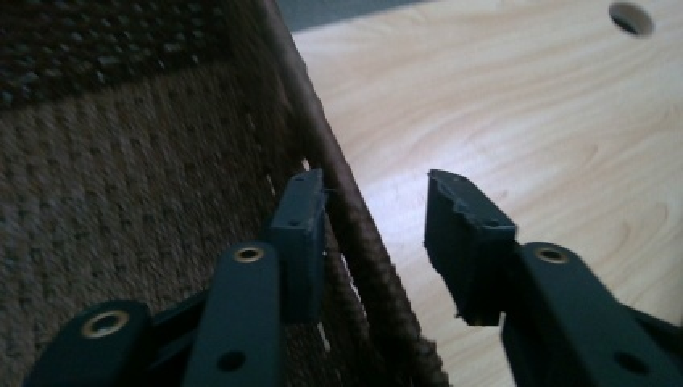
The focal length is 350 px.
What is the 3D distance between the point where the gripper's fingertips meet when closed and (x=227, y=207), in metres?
0.136

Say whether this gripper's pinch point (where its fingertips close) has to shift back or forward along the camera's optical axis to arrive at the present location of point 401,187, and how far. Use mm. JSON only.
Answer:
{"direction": "forward", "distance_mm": 135}

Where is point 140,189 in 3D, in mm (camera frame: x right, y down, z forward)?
(-125, -3, 217)

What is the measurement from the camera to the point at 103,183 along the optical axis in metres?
0.215

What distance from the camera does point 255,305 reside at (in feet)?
0.194

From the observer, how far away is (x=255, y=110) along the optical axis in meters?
0.228

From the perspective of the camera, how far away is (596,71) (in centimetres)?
31.8

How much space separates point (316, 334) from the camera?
195 mm

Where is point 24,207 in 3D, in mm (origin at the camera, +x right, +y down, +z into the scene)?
(-187, 8, 205)

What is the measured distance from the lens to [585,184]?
0.269 meters

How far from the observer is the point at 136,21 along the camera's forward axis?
0.700 ft

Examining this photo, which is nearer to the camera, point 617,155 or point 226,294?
point 226,294

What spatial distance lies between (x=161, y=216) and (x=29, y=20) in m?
0.127

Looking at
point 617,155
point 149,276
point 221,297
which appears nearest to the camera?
point 221,297

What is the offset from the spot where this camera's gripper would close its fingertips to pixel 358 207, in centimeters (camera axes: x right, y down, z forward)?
(-0.4, 0.2, 0.4)

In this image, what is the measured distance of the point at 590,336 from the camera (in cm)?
5.2

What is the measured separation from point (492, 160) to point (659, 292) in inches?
5.71

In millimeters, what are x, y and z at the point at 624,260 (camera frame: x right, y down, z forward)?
(203, 48, 249)

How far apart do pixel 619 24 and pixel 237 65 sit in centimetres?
37.8

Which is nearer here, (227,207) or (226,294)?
(226,294)

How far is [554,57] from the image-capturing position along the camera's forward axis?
1.043 feet

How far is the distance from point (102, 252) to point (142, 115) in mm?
93

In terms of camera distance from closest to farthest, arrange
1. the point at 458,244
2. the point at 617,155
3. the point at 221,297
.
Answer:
1. the point at 221,297
2. the point at 458,244
3. the point at 617,155

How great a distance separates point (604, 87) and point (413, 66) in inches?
7.04

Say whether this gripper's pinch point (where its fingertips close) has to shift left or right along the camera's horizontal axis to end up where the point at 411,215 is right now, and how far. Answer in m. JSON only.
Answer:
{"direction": "right", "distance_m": 0.038}

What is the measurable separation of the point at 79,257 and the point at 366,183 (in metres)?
0.179

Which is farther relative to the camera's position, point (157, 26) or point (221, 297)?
point (157, 26)
